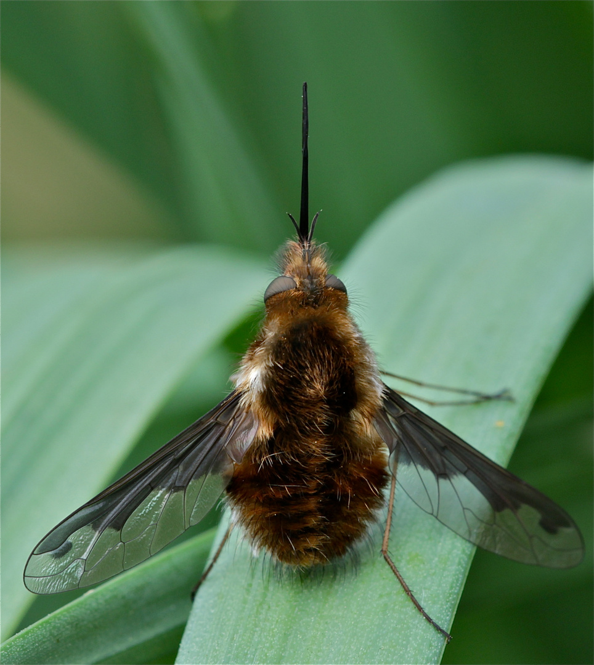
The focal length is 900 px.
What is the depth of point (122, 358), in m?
0.039
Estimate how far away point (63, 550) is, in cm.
3.0
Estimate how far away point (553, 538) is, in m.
0.031
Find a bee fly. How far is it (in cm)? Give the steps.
Position in the image: (304, 455)
Endpoints: (36, 547), (563, 510)
Apparent size = √((563 - 36)² + (547 - 510)²) = 528 px
Actual size ≈ 1.9 cm
Distance = focal length · actual size / apparent size = 900 · 1.9 / 528 = 3.2 cm
